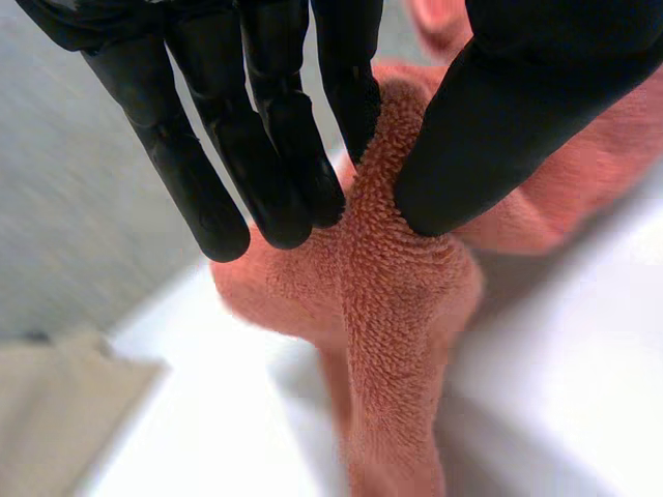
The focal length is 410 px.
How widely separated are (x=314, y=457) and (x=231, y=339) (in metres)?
0.186

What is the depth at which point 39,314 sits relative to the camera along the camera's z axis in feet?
1.995

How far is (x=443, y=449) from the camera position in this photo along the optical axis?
19.3cm

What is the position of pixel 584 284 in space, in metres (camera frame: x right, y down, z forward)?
(0.138, 0.018, 0.222)

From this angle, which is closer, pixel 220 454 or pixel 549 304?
pixel 549 304

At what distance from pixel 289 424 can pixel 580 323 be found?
0.179 m

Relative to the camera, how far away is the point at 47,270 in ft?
1.974

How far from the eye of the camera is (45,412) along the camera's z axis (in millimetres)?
361

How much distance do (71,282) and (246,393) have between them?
1.512 feet

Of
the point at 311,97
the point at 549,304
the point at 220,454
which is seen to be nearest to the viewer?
the point at 549,304

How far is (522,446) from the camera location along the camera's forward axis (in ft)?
0.573

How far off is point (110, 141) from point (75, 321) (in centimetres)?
28.5

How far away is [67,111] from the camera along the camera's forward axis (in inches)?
22.70

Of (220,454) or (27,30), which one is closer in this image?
(220,454)

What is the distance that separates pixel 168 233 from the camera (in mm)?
671

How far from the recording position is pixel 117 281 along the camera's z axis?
64.9cm

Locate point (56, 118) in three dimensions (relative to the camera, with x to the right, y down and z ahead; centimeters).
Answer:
(-39.2, -19.0, 57.3)

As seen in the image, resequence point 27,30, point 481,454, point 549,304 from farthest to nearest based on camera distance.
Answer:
point 27,30 → point 549,304 → point 481,454

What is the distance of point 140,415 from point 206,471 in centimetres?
13.5

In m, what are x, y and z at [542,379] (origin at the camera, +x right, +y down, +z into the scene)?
(0.100, 0.061, 0.193)

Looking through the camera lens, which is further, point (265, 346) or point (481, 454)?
point (265, 346)

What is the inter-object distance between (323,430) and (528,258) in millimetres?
167

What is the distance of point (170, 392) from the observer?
37.1 centimetres
